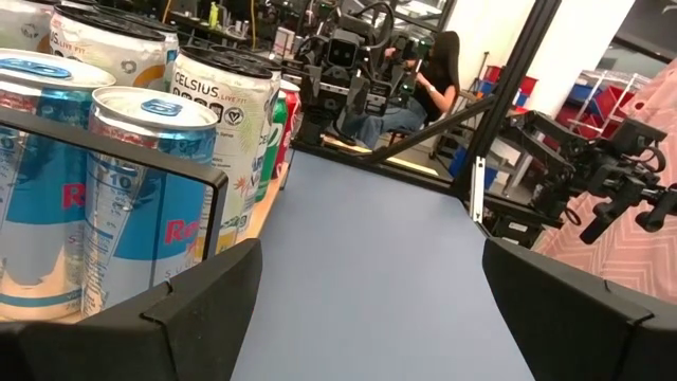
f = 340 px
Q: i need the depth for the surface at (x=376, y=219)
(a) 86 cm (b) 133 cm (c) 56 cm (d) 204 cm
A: (c) 56 cm
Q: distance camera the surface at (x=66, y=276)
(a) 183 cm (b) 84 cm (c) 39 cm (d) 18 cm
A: (d) 18 cm
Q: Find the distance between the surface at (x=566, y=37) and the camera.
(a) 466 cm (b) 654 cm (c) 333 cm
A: (c) 333 cm
